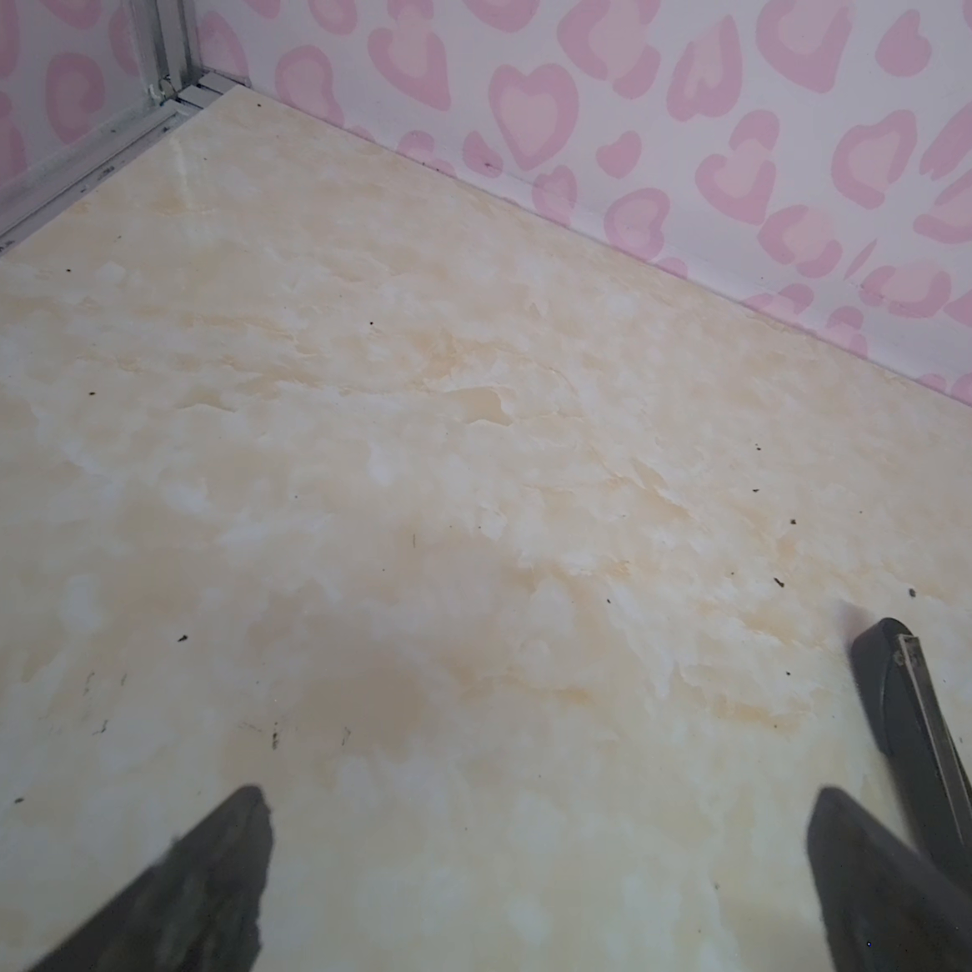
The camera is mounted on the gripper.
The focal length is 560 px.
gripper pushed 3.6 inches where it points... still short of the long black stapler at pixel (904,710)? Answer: Yes
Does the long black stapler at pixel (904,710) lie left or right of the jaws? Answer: Right
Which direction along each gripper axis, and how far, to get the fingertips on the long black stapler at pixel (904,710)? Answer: Right by 7.7 inches, down by 5.3 inches, forward by 5.9 inches
